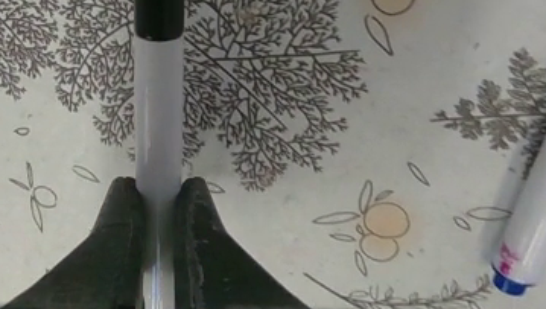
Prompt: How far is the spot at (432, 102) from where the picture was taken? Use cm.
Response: I'd estimate 14.4 centimetres.

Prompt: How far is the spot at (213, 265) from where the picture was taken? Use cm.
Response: I'd estimate 9.3 centimetres.

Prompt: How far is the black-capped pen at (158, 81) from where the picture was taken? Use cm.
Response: I'd estimate 11.5 centimetres.

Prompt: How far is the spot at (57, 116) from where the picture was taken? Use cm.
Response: I'd estimate 15.6 centimetres.

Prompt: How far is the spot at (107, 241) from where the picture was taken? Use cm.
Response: I'd estimate 10.1 centimetres.

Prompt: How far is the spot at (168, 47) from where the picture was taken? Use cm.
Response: I'd estimate 11.3 centimetres.

